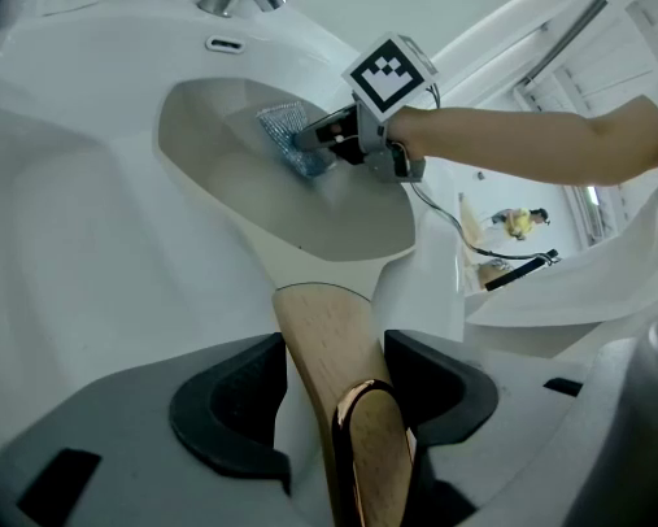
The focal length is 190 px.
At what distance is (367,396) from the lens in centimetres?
6.7

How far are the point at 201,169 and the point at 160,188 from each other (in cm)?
5.8

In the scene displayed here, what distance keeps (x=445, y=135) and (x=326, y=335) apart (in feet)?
0.698

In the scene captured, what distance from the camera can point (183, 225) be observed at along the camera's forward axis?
0.528 feet

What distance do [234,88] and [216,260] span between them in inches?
9.00

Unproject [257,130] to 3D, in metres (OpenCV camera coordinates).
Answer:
(-0.108, -0.195, 0.243)

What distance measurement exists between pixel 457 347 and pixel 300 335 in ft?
0.222

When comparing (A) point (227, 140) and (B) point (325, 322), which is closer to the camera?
(B) point (325, 322)

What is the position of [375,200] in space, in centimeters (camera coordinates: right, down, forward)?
(6.9, -9.2, 27.5)

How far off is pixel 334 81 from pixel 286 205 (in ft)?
1.035

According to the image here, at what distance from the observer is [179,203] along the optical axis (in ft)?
0.534

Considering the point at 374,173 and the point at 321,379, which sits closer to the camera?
the point at 321,379

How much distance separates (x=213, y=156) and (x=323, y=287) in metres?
0.231

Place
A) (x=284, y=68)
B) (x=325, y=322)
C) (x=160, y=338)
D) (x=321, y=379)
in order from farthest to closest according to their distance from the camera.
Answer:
(x=284, y=68)
(x=160, y=338)
(x=325, y=322)
(x=321, y=379)

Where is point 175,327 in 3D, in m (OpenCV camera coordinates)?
(-0.124, 0.056, 0.136)

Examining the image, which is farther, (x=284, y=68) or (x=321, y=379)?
(x=284, y=68)

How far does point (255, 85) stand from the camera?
0.204m

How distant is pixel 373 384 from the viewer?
0.071 m

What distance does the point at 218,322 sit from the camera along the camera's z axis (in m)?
0.156

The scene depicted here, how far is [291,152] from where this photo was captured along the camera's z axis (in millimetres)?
247

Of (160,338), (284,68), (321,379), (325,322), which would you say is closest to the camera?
(321,379)

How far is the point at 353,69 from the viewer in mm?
128

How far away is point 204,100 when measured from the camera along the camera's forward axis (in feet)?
0.526
